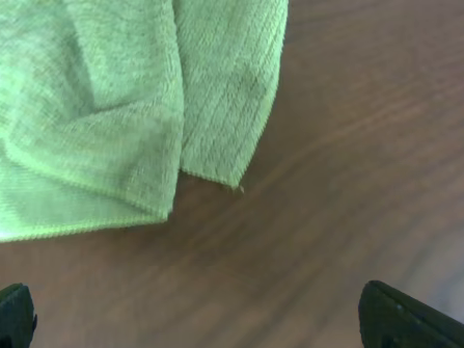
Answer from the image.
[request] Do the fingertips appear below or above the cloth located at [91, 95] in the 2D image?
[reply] below
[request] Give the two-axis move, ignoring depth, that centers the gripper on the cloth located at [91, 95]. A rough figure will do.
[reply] left by 2in and up by 2in
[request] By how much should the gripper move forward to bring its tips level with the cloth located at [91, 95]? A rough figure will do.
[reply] 5in
